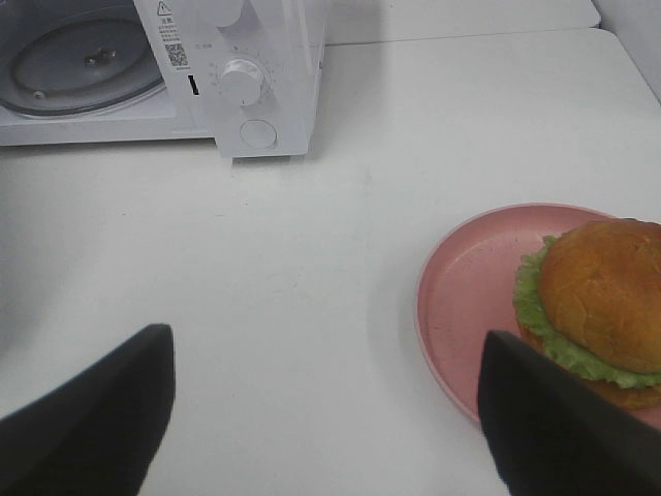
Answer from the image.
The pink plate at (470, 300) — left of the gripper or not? no
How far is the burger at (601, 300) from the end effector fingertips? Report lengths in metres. 0.229
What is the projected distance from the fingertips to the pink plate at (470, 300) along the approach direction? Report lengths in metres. 0.246
